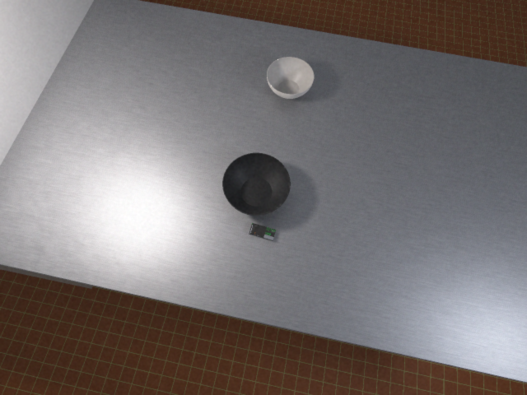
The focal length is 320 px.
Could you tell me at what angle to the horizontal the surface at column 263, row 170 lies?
43°
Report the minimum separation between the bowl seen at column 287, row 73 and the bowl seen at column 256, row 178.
7.4 inches
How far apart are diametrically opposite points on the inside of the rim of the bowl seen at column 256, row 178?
6.2 inches
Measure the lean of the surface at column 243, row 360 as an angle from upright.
90°
